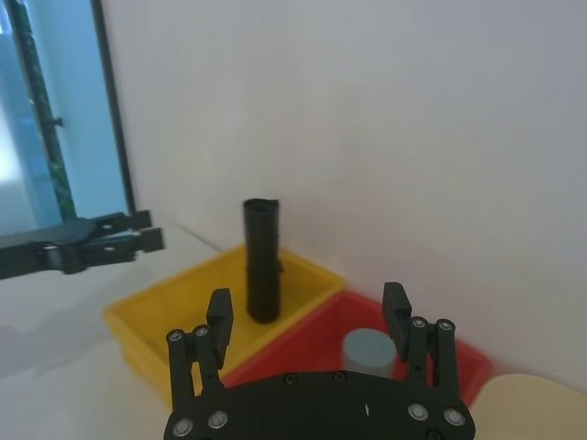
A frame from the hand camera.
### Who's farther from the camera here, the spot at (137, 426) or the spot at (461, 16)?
the spot at (137, 426)

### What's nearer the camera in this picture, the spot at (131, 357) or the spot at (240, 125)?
the spot at (131, 357)

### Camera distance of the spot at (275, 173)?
49.7 centimetres

